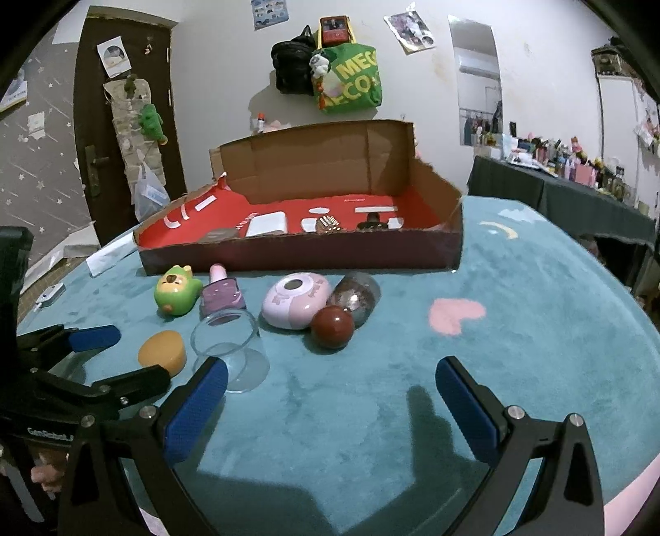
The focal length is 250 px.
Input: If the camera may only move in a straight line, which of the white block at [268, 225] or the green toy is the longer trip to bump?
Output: the white block
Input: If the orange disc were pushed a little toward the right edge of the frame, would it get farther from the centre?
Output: no
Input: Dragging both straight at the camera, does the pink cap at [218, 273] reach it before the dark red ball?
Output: no
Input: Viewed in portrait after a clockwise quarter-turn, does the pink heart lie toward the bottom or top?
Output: bottom
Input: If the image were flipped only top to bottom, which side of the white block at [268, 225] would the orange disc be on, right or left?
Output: left
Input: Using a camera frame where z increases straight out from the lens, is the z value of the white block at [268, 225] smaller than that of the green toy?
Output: no
